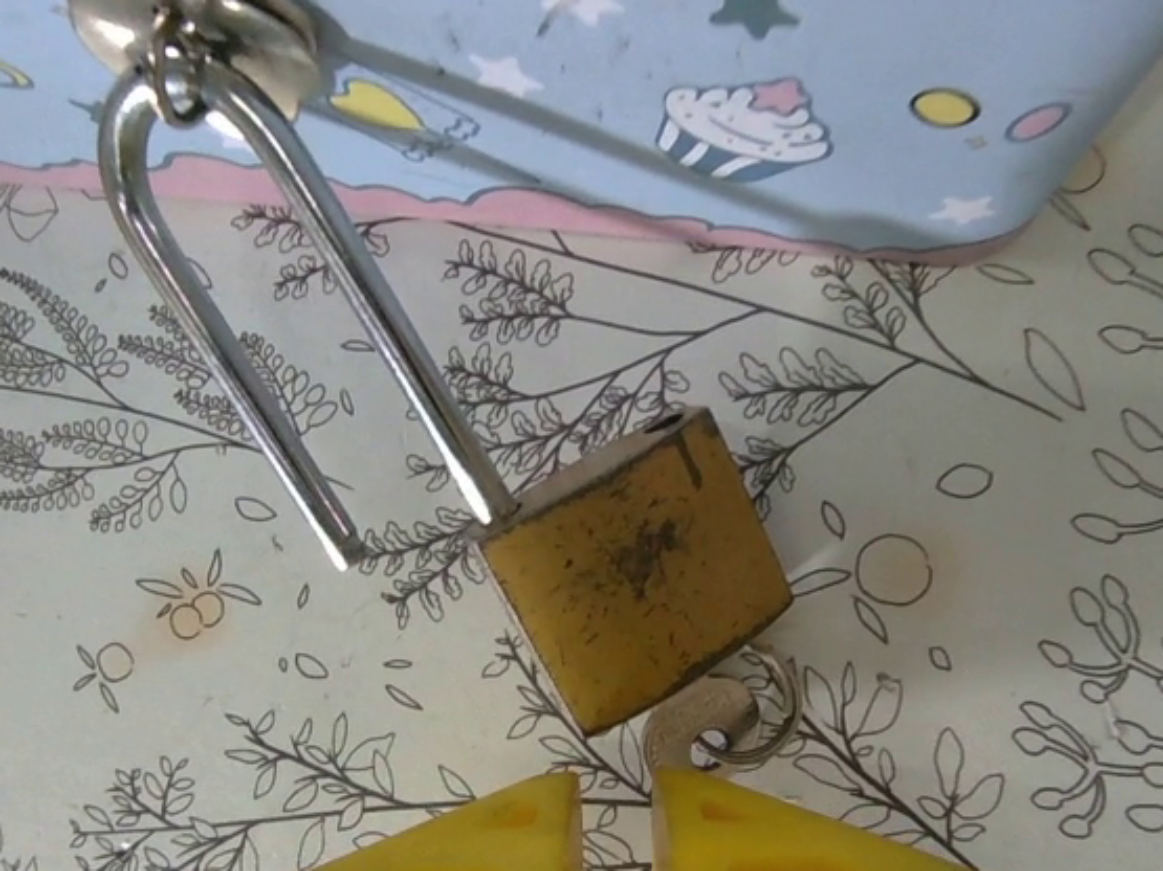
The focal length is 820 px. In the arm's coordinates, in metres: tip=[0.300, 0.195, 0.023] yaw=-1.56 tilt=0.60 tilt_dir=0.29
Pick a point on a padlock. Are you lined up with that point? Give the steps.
Padlock: at (635, 570)
Spot straight below the gripper: (631, 793)
Offset right in the picture ≈ 0.004 m
Offset up in the picture ≈ 0.027 m
Picture right, in the arm's axes = (cos(yaw), sin(yaw)) = (cos(-1.56), sin(-1.56)) = (0.011, -1.000)
Picture up, in the arm's axes = (-sin(yaw), cos(yaw)) = (1.000, 0.011)
Move = offset right × picture right + offset up × picture up = 0.004 × (0.011, -1.000) + 0.027 × (1.000, 0.011) = (0.027, -0.004) m
Target = tip + move = (0.300, 0.195) + (0.027, -0.004) = (0.327, 0.191) m
Distance to move = √(0.027² + (-0.004)²) = 0.027 m
Lined up (within 0.02 m)? 0.027 ≥ 0.02, so no
